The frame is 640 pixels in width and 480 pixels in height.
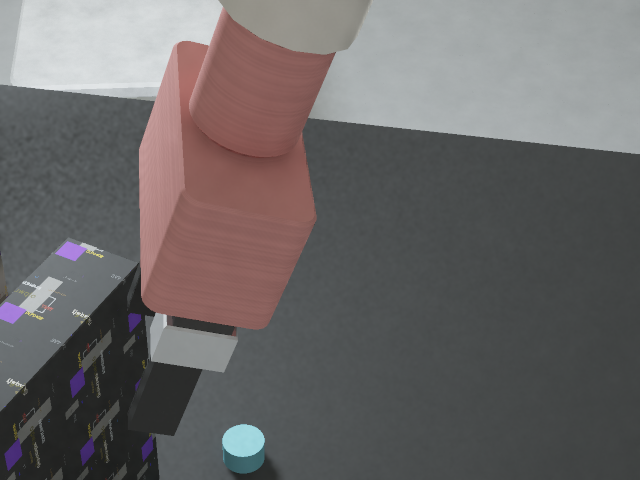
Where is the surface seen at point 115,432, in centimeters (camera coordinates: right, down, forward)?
(-14.1, 13.2, 88.6)

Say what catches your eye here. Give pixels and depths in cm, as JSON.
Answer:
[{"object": "cap", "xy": [243, 448], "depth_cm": 98.3}]

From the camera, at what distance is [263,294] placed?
0.48 meters

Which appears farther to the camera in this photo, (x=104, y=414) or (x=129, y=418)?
(x=104, y=414)

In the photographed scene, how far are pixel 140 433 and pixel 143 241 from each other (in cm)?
44.5

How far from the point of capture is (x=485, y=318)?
1.13m

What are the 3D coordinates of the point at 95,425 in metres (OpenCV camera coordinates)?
(-0.149, 0.123, 0.855)

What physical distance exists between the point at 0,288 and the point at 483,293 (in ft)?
1.38

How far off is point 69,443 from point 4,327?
0.09 meters

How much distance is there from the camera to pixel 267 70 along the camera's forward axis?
45.5cm

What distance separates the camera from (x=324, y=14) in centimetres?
43.7

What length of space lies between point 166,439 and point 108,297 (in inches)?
9.16

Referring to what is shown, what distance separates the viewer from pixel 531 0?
335.1 cm

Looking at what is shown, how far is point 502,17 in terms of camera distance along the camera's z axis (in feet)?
10.77

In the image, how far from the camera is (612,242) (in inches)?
47.59

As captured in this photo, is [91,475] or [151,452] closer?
[91,475]

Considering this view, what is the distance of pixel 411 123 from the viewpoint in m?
2.92

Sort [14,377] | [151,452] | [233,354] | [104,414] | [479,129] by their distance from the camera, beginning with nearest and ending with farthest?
[14,377]
[104,414]
[151,452]
[233,354]
[479,129]
